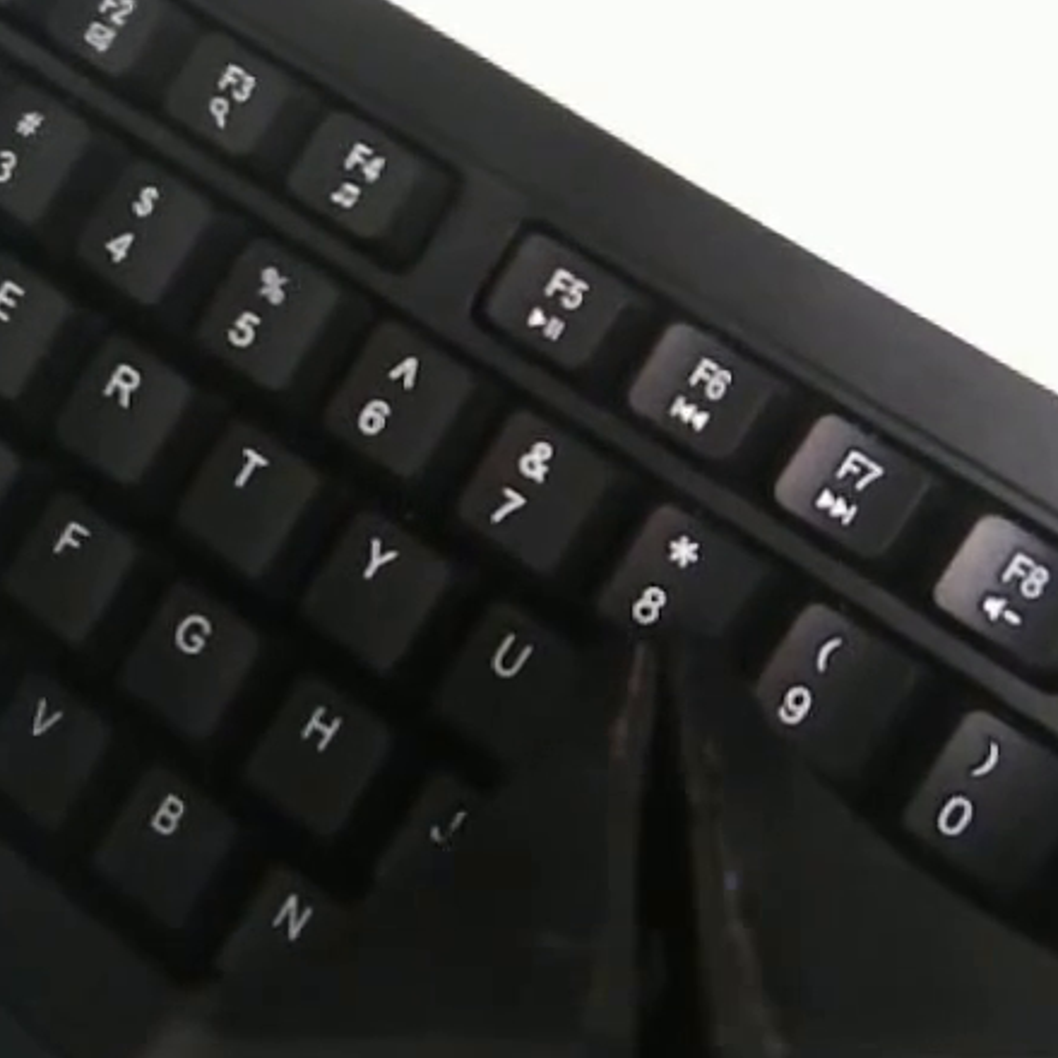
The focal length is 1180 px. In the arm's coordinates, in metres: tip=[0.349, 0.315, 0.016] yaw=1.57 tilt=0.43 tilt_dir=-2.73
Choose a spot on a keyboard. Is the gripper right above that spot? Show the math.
Keyboard: pixel (323, 385)
Going straight down, the gripper lands at: (668, 777)
Offset right in the image ~ -0.041 m
Offset up in the image ~ 0.042 m
Image right, in the arm's axes = (cos(yaw), sin(yaw)) = (cos(1.57), sin(1.57)) = (0.001, 1.000)
Image up, in the arm's axes = (-sin(yaw), cos(yaw)) = (-1.000, 0.001)
Move = offset right * image right + offset up * image up = -0.041 * (0.001, 1.000) + 0.042 * (-1.000, 0.001) = (-0.042, -0.041) m
Target = tip + move = (0.349, 0.315) + (-0.042, -0.041) = (0.307, 0.274) m
Distance to move = sqrt((-0.042)**2 + (-0.041)**2) = 0.059 m
Lined up (within 0.02 m)? 0.059 >= 0.02, so no
